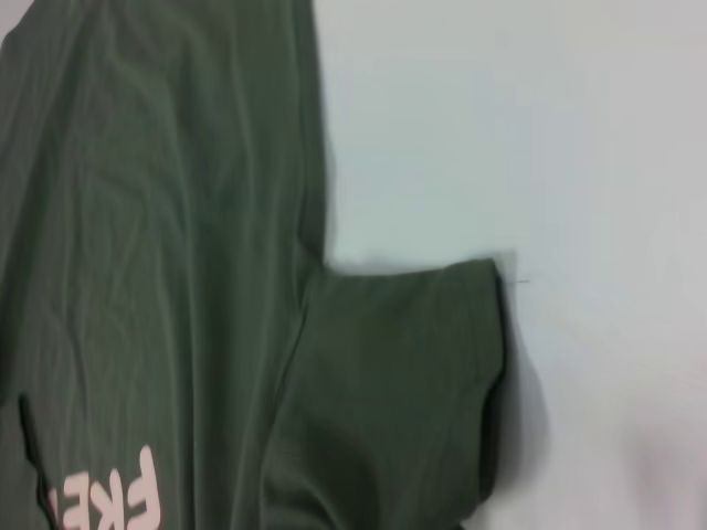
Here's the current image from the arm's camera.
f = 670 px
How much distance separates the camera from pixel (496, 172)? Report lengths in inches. 10.1
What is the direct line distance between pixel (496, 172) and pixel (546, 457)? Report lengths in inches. 4.2
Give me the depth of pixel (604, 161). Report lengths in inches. 9.0
